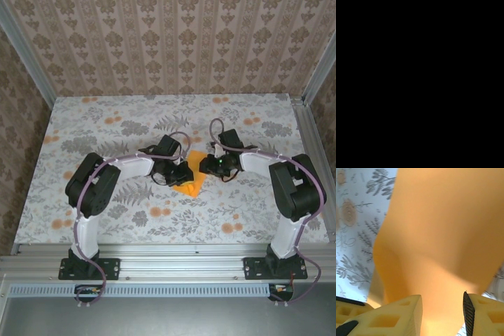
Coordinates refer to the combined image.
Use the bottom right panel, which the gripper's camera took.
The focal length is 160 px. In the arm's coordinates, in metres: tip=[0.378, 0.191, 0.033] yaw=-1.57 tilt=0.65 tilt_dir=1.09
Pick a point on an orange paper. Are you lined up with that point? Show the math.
Orange paper: at (465, 214)
Where the gripper would land if lowered straight down: (460, 288)
Gap right in the picture ≈ 0.005 m
Gap up in the picture ≈ 0.049 m
Picture right, in the arm's axes = (cos(yaw), sin(yaw)) = (cos(-1.57), sin(-1.57)) = (0.001, -1.000)
Picture up, in the arm's axes = (-sin(yaw), cos(yaw)) = (1.000, 0.001)
Move = gap right · picture right + gap up · picture up = 0.005 · (0.001, -1.000) + 0.049 · (1.000, 0.001) = (0.049, -0.005) m
Goal = tip + move = (0.378, 0.191) + (0.049, -0.005) = (0.427, 0.186) m
Length of the move = √(0.049² + (-0.005)²) = 0.049 m
Lined up (within 0.02 m)? 0.049 ≥ 0.02, so no
